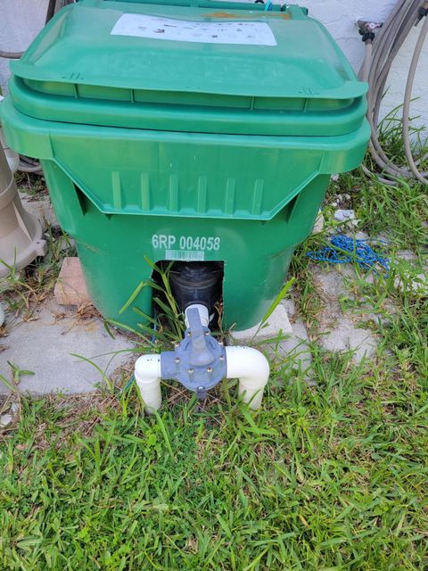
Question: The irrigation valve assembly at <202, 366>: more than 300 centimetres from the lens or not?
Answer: no

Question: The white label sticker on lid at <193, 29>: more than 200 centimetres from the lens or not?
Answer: no

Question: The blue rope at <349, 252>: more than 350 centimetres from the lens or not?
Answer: no

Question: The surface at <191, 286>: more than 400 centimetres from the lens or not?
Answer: no

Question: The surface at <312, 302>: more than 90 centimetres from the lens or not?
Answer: yes

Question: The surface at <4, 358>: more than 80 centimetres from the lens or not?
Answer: yes

